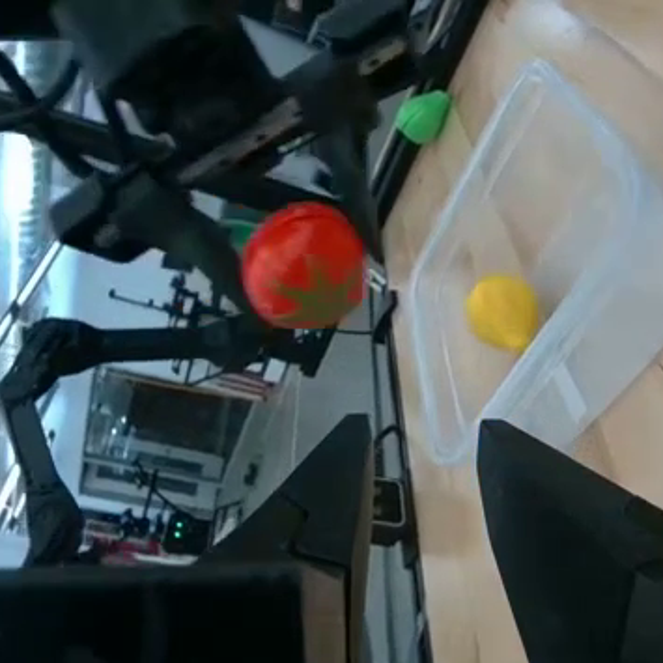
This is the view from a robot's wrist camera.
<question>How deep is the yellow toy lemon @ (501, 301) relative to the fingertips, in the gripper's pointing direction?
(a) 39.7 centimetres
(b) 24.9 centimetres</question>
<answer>(b)</answer>
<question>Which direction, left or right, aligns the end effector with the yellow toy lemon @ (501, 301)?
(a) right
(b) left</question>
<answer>(a)</answer>
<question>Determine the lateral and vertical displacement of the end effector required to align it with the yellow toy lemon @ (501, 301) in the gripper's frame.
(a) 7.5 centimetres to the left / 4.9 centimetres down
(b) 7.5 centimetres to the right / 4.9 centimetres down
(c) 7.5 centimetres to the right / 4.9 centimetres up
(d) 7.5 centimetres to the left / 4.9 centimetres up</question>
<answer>(b)</answer>
